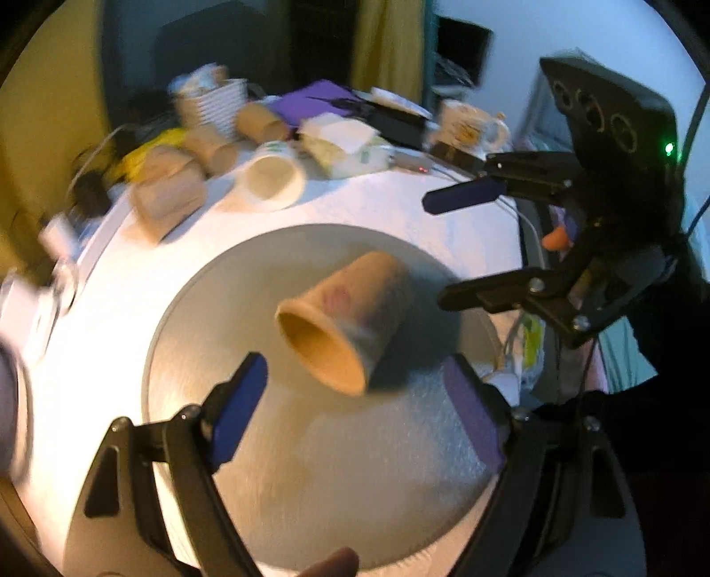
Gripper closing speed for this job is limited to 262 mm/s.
Depth to the spot located at (171, 195), please. (Unit: cm) Leave out the unit.
24.3
If you stretched a string from the white mug located at (273, 180) straight to the round grey mat located at (249, 311), how long would it be? (Unit: cm) Leave out the unit.
15.9
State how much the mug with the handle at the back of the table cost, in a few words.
Can't tell from the photo
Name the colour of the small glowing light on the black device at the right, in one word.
Green
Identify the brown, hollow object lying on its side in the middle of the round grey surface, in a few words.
A brown paper cup
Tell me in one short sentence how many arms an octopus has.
An octopus has eight arms.
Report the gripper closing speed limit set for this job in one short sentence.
The gripper closing speed limit is 262 mm/s.
Identify whichever of the purple sheet located at (311, 100) and the round grey mat located at (249, 311) lies farther from the camera.
purple sheet
